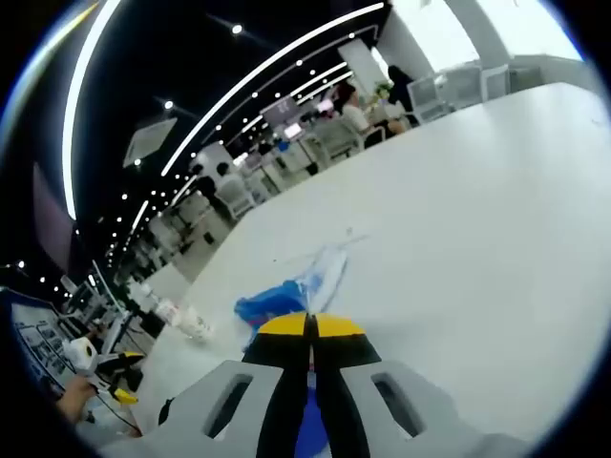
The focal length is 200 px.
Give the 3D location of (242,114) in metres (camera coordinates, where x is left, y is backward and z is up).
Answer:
(1.846, -4.804, 3.082)

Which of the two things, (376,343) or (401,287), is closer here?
(376,343)

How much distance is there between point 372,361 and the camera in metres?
0.06

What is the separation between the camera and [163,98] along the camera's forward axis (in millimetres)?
1976

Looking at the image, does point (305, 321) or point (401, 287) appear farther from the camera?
point (401, 287)

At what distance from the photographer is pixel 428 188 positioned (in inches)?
14.10

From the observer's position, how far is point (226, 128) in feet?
15.98

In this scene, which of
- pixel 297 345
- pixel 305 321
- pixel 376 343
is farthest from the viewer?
pixel 376 343

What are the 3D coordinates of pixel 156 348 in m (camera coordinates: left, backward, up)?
(0.522, -0.440, -0.422)

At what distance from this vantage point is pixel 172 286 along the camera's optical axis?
171.4 cm

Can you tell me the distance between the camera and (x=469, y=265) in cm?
18.6

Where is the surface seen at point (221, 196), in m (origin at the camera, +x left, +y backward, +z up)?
(1.328, -2.854, 0.439)

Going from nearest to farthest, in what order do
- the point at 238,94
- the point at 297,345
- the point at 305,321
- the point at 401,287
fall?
the point at 297,345
the point at 305,321
the point at 401,287
the point at 238,94

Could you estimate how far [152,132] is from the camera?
7.072 ft

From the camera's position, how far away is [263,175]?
3.62 meters

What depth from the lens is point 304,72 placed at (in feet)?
15.09

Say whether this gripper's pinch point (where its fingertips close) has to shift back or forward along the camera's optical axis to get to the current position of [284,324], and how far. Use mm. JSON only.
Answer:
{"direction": "back", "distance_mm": 34}

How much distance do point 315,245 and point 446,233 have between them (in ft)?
0.89

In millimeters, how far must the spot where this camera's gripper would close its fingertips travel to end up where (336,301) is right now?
162

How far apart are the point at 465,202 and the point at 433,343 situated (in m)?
0.24

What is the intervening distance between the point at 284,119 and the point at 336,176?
8.824 feet

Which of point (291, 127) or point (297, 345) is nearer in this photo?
point (297, 345)

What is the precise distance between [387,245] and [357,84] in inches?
212.44

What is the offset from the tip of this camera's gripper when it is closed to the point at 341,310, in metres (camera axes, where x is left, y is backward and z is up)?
(-0.032, -0.132, -0.063)

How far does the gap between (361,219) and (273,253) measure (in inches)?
9.79

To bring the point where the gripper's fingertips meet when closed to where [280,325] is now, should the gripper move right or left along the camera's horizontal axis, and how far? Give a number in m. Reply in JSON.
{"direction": "left", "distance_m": 0.026}

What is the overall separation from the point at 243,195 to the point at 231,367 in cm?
301.9
